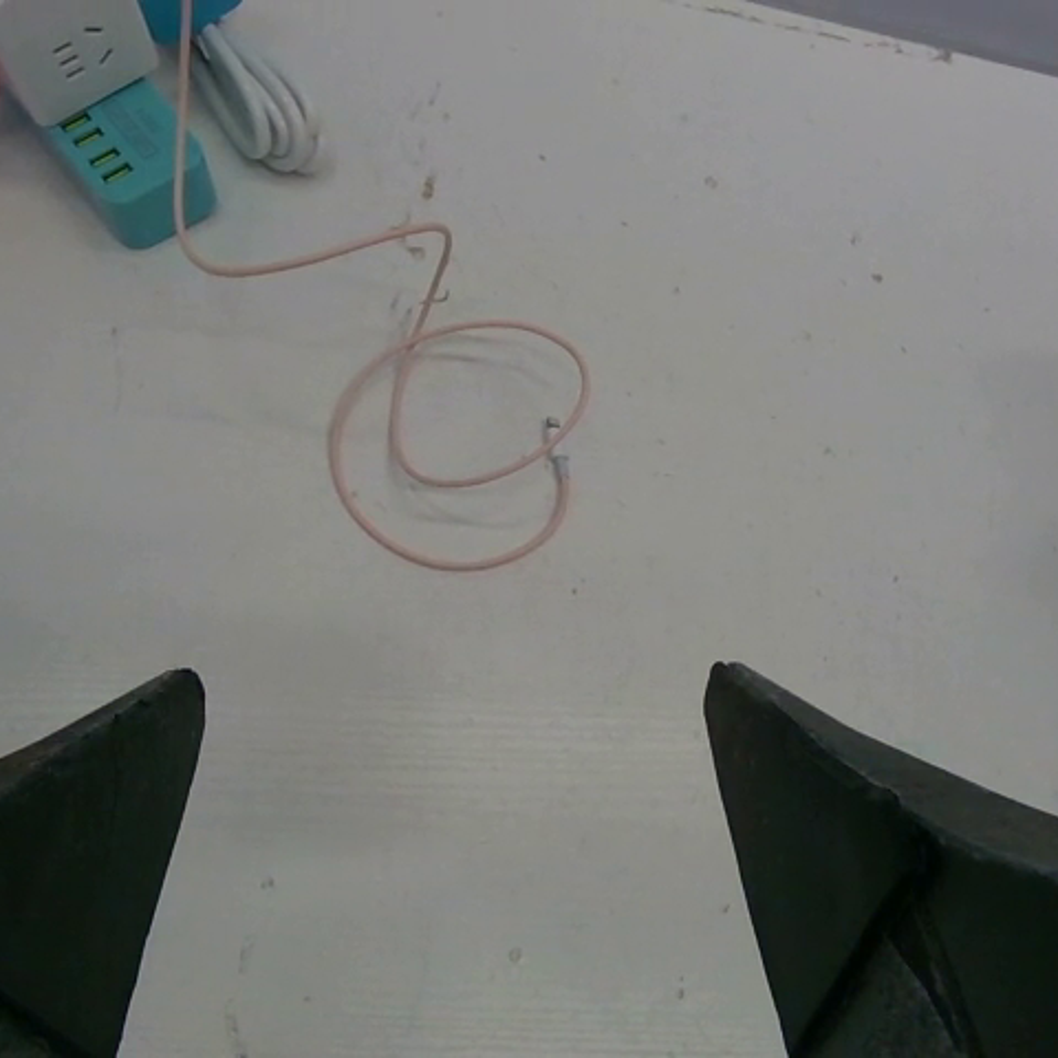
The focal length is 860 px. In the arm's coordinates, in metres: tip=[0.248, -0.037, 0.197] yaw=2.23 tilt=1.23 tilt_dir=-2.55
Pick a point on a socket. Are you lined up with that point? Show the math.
Socket: pixel (65, 54)
Spot straight below the gripper: (369, 787)
Offset right in the image: about -0.142 m
Offset up in the image: about 0.271 m
Image right, in the arm's axes = (cos(yaw), sin(yaw)) = (cos(2.23), sin(2.23)) = (-0.612, 0.790)
Image up, in the arm's axes = (-sin(yaw), cos(yaw)) = (-0.790, -0.612)
Move = offset right * image right + offset up * image up = -0.142 * (-0.612, 0.790) + 0.271 * (-0.790, -0.612) = (-0.127, -0.278) m
Goal = tip + move = (0.248, -0.037) + (-0.127, -0.278) = (0.121, -0.315) m
Length of the move = sqrt((-0.127)^2 + (-0.278)^2) = 0.306 m
Lined up (within 0.02 m)? 0.306 >= 0.02, so no
